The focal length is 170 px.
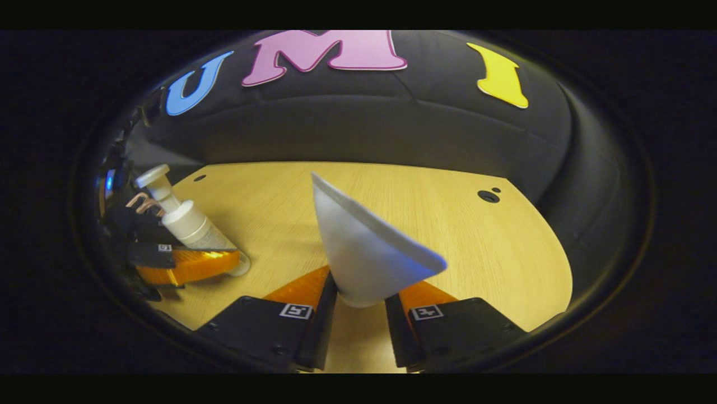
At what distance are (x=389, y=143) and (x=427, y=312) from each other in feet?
1.310

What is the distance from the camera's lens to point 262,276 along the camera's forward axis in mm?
165

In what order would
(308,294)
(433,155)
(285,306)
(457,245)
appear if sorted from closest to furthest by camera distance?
(285,306) < (308,294) < (457,245) < (433,155)

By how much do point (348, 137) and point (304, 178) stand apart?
0.515 feet

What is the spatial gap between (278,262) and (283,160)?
38.8 cm

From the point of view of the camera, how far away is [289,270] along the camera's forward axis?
17.4cm

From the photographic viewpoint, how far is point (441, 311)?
66mm

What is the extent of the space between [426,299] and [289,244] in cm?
17.9

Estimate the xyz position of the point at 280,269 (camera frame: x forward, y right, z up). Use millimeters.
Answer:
(175, -92, -72)

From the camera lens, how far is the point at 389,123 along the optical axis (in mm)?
324

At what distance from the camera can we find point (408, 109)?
11.14 inches

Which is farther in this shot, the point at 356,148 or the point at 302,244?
the point at 356,148

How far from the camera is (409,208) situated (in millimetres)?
272

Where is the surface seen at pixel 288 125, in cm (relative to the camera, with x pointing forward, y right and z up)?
(34.4, -18.1, 26.0)

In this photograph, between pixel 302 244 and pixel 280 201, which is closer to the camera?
pixel 302 244

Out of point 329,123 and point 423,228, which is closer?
point 423,228

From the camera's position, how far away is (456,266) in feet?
0.578

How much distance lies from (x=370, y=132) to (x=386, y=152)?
0.072 meters

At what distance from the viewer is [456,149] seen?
344 mm

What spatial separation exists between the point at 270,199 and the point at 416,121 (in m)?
0.361

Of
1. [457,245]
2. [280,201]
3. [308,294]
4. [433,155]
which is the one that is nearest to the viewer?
[308,294]

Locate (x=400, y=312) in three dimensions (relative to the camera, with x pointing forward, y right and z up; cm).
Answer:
(7.7, 2.3, -6.1)

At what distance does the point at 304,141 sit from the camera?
390mm
